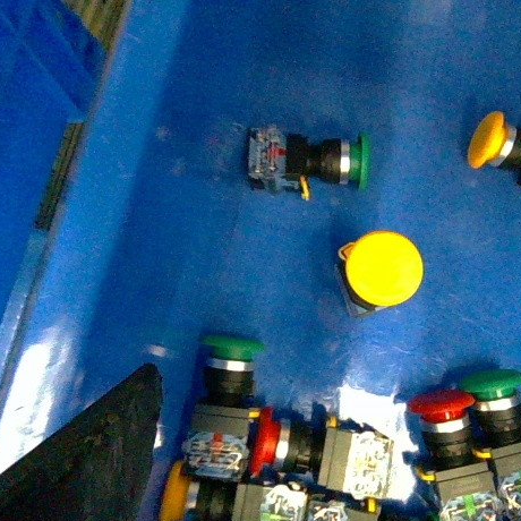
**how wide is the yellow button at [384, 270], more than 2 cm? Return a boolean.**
true

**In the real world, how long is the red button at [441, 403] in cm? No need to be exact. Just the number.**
3

